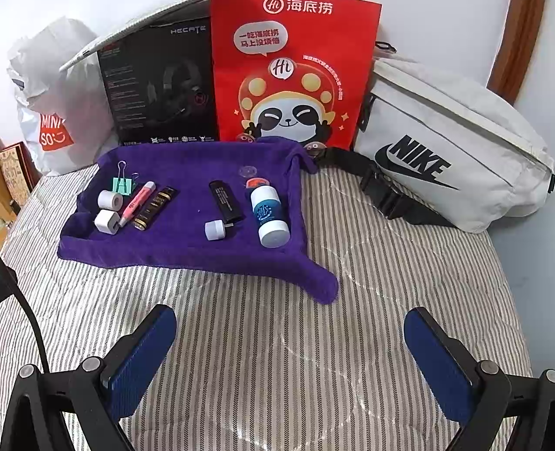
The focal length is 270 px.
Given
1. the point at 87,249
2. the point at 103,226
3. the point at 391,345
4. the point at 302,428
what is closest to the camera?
the point at 302,428

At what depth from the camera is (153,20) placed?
9.39 inches

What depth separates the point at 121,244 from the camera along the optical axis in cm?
28.2

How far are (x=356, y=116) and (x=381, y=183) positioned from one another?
122 mm

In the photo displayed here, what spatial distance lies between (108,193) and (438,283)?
0.484 m

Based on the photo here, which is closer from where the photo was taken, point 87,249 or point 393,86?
point 87,249

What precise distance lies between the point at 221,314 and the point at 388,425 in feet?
0.697

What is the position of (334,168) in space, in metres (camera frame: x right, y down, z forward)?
(0.096, -0.097, 0.437)

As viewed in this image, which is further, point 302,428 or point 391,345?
point 391,345

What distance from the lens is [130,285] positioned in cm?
29.0

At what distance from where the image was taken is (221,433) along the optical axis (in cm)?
19.2

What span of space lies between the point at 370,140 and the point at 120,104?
44.1 cm

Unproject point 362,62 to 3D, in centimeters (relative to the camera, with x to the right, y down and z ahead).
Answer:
(11.9, -23.5, 31.9)

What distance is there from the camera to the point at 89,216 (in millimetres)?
329

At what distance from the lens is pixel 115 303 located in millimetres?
274

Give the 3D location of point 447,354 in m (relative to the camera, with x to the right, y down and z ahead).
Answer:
(0.055, 0.042, 0.067)

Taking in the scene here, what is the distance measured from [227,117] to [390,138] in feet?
0.846

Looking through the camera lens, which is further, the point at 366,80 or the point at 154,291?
the point at 366,80

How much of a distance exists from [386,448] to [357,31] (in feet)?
1.629

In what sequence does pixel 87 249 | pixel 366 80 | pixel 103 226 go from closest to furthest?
pixel 87 249
pixel 103 226
pixel 366 80

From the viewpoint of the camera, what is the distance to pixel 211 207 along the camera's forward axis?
0.366m

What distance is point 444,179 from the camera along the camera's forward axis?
1.076 feet

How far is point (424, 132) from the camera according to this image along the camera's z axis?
1.062 ft
